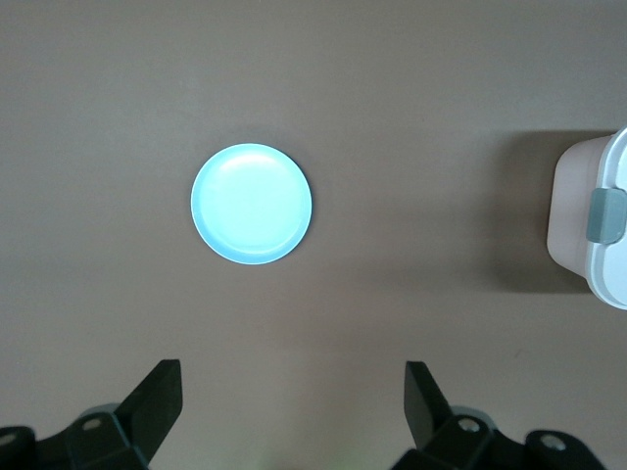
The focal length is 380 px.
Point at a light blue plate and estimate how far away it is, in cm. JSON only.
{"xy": [251, 195], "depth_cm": 59.3}
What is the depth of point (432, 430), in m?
0.115
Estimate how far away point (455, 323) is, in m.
0.633
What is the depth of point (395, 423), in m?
0.669
